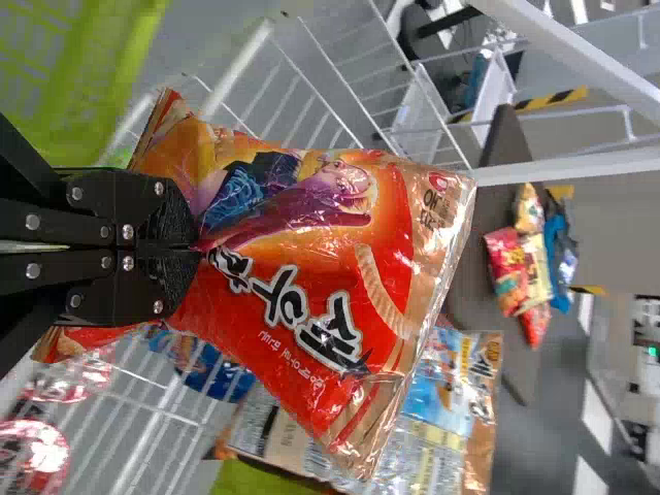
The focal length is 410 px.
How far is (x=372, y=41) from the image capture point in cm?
200.6

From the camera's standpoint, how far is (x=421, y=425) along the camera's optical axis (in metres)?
0.28

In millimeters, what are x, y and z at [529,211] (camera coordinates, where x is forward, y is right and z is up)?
(1270, 611, 105)

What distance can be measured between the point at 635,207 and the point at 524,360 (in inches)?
29.40

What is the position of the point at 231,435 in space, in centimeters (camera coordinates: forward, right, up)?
(30.8, -7.9, -14.6)

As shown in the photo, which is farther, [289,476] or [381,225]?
[289,476]

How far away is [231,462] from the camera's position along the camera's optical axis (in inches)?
13.18

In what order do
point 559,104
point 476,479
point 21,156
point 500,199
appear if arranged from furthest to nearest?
point 559,104 > point 500,199 > point 476,479 > point 21,156

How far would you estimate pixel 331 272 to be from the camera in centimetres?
12.9

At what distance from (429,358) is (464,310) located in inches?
31.36

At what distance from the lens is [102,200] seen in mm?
116

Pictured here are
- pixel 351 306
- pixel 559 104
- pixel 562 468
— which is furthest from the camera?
pixel 562 468

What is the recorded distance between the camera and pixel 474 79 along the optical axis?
2522mm

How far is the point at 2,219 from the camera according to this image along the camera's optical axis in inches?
3.35

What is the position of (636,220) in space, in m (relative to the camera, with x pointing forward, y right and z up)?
(1.564, 1.174, 0.097)

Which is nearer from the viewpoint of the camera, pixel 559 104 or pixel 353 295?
pixel 353 295

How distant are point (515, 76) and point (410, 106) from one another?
2.321ft

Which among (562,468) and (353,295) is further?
(562,468)

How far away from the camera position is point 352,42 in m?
1.90

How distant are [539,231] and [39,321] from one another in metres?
1.40

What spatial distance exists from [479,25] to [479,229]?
7.956ft

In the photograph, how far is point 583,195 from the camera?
63.60 inches

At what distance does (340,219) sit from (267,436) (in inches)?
8.89
